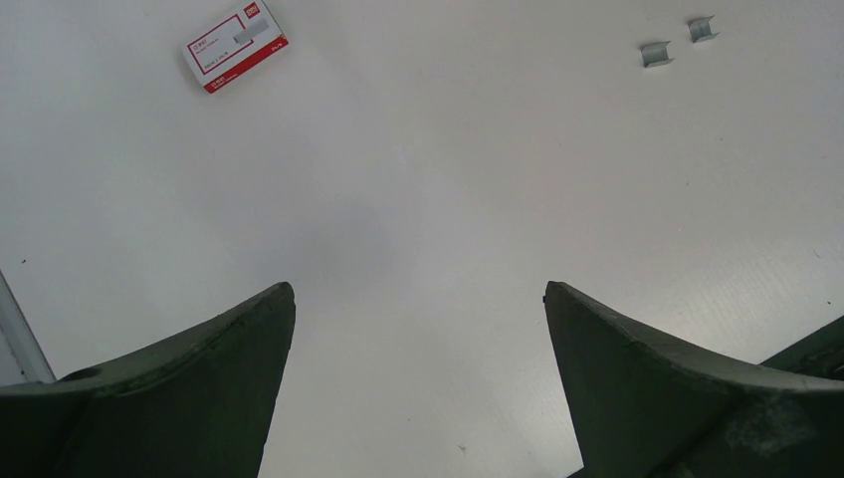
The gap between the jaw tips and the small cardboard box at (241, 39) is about 26 centimetres.
